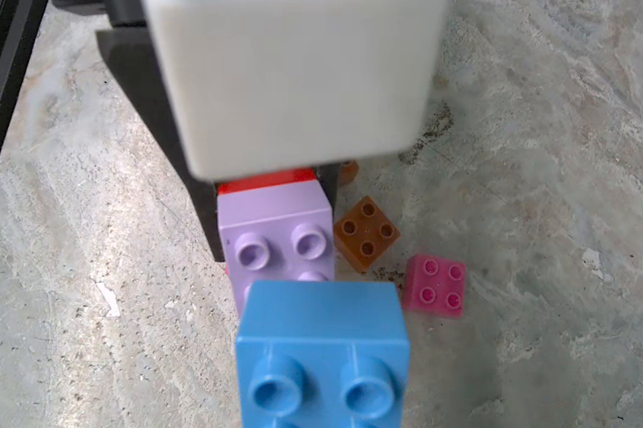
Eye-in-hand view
between the small pink brick at x=435, y=276 and the oblong blue studded plastic brick at x=276, y=378, the smaller one irl is the oblong blue studded plastic brick.
If the small pink brick at x=435, y=276 were picked up and set down at the oblong blue studded plastic brick at x=276, y=378, it would have traveled across the image to the left.
Looking at the image, the orange brick at x=368, y=233 is positioned relative to the oblong blue studded plastic brick at x=276, y=378 in this vertical direction: up.
From the orange brick at x=368, y=233, the spot where the small pink brick at x=435, y=276 is lies, in the camera's frame, 40 millimeters right, 24 millimeters down and 3 millimeters back.
toward the oblong blue studded plastic brick at x=276, y=378, the camera-relative depth direction for the small pink brick at x=435, y=276: closer
